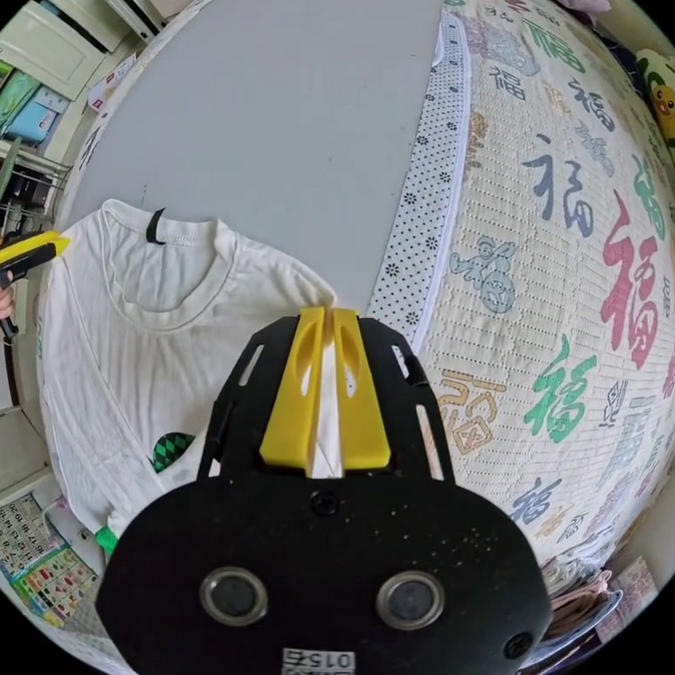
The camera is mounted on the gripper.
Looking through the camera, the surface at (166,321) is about 19 cm away.
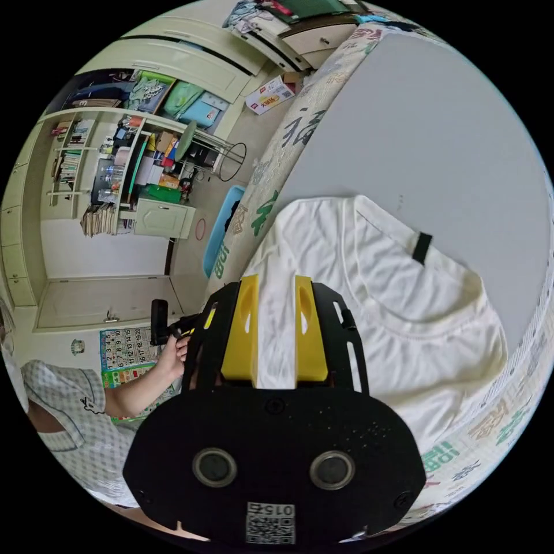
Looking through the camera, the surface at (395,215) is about 16 cm away.
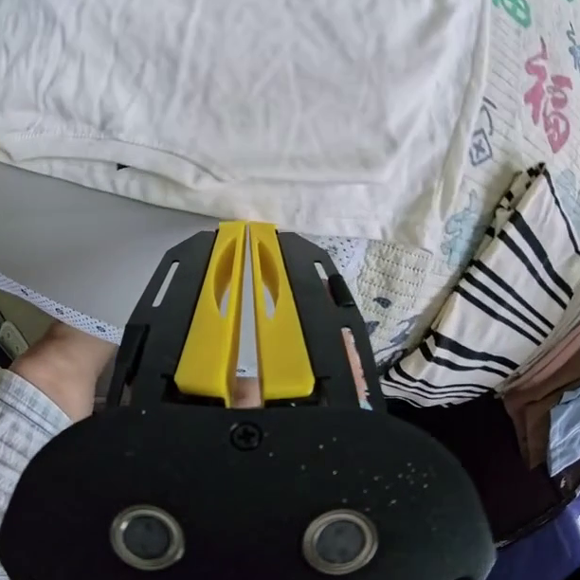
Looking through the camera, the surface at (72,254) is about 17 cm away.
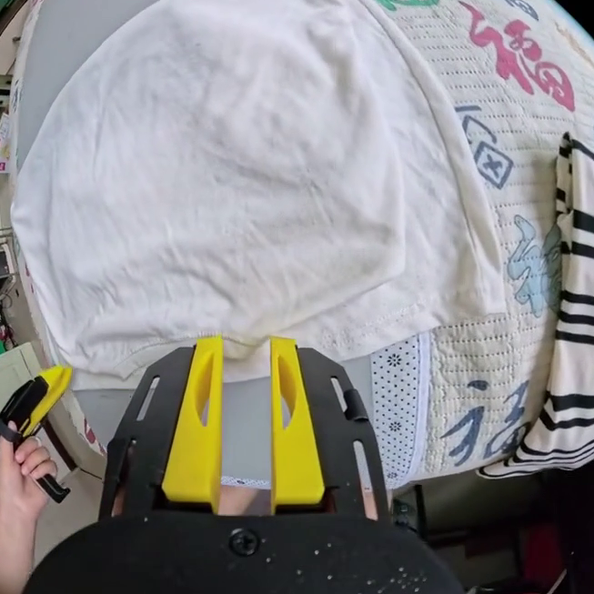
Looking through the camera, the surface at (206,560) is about 3 cm away.
